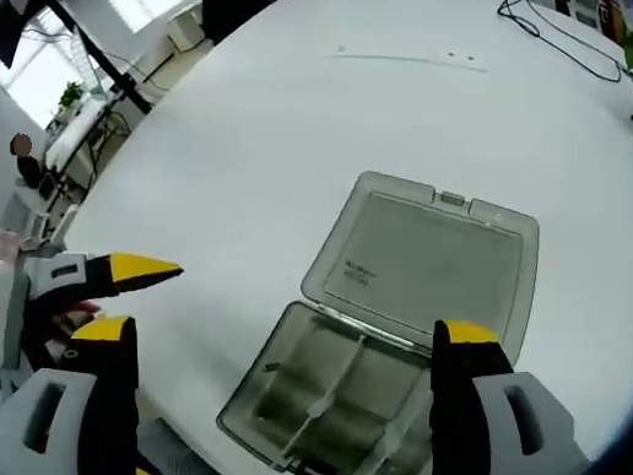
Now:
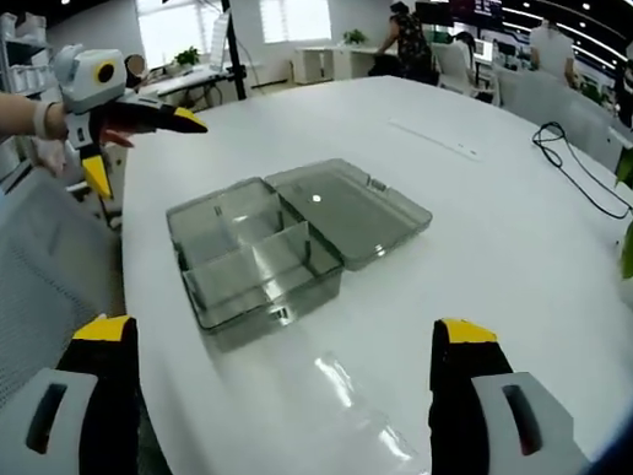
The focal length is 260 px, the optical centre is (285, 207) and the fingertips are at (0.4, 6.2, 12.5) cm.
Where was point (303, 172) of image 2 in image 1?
[342, 237]
